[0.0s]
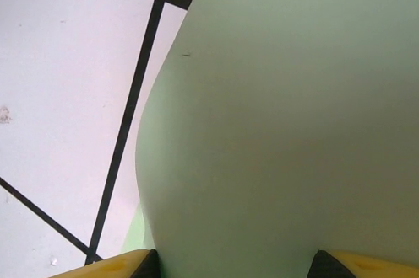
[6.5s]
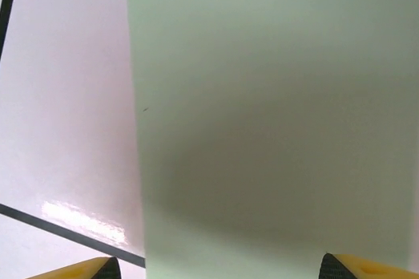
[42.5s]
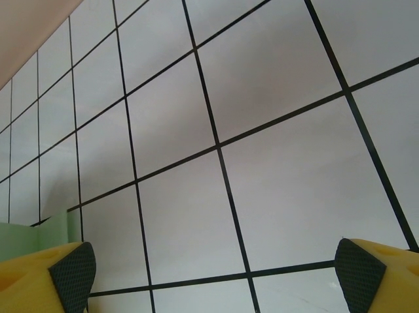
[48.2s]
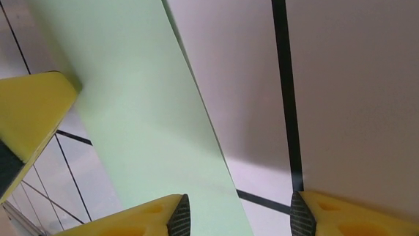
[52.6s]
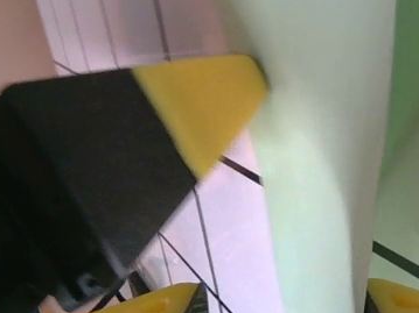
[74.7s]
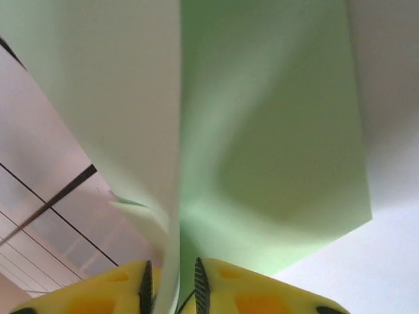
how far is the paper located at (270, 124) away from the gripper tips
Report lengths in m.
~0.052 m
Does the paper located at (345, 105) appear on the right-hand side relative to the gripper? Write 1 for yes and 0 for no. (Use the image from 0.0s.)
1
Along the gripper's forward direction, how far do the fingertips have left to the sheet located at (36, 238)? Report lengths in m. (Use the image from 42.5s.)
~0.195 m
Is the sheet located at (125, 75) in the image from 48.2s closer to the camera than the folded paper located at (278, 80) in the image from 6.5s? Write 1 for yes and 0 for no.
0
